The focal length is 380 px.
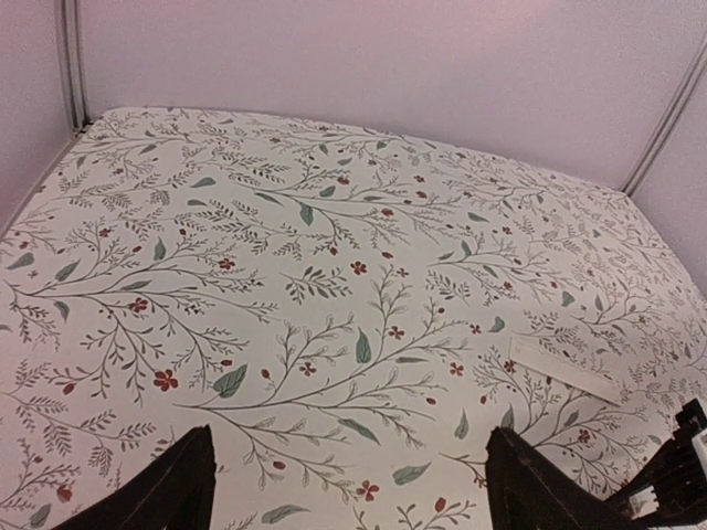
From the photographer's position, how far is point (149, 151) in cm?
43.9

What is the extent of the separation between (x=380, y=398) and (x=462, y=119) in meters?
0.527

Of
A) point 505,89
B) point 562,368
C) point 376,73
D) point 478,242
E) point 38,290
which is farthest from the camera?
point 505,89

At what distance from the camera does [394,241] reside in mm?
411

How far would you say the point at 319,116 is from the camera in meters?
0.594

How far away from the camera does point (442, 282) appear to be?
1.254ft

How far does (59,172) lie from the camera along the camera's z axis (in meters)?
0.375

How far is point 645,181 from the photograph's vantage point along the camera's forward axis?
28.53 inches

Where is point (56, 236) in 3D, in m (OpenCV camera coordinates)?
(-0.304, -0.024, 0.309)

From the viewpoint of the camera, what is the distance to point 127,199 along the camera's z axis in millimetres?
370

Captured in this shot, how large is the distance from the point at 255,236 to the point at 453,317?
21.0 centimetres

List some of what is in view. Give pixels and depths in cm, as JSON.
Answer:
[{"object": "floral cloth", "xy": [331, 220], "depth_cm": 41.4}]

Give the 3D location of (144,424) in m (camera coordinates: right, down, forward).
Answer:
(-0.143, 0.115, 0.219)

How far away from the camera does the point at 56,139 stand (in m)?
0.448

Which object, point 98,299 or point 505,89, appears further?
point 505,89

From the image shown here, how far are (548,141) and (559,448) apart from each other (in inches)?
24.01

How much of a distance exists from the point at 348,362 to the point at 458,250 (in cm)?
20.6

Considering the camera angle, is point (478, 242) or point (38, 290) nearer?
point (38, 290)
